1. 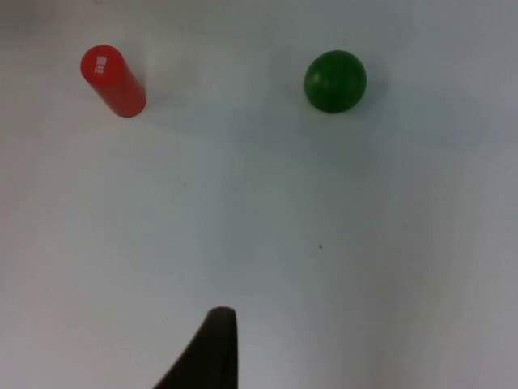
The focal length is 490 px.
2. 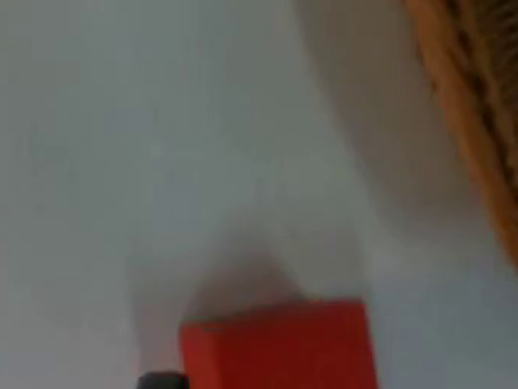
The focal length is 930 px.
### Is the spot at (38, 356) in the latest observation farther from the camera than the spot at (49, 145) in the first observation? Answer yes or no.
no

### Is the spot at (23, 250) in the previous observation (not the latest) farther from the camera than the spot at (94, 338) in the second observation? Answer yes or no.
yes

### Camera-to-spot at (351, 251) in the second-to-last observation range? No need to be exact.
about 36 centimeters

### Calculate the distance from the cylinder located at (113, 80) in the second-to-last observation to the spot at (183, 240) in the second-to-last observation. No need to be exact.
about 12 centimeters

